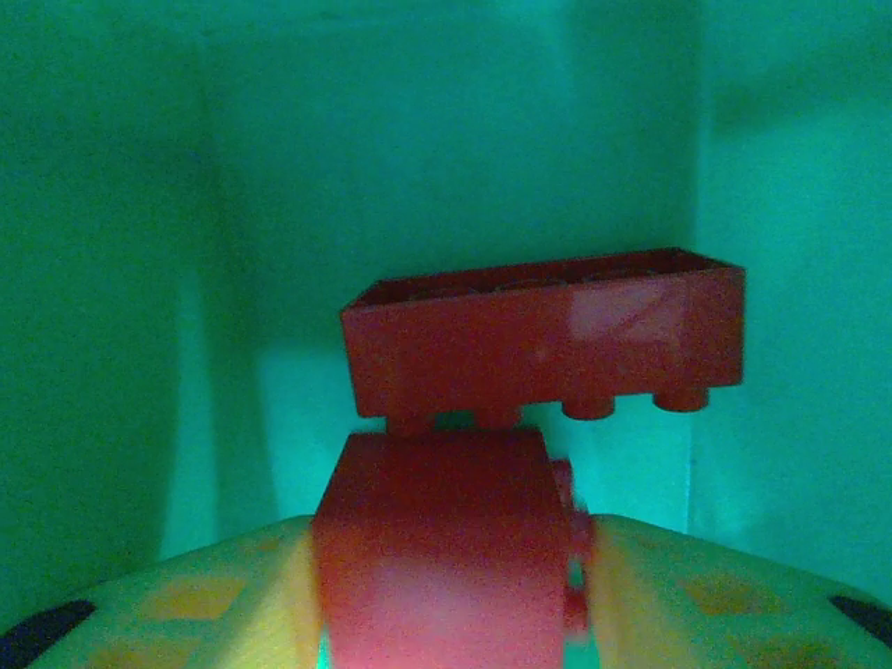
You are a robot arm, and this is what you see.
Guess how far the red brick at pixel (x=432, y=514) is from the lens. Answer in a sentence.
It's 85 millimeters away.
How far to the side of the end effector does the red brick at pixel (x=432, y=514) lie? Reply in plain English.
Roughly 4 millimeters to the left for the red brick at pixel (x=432, y=514).
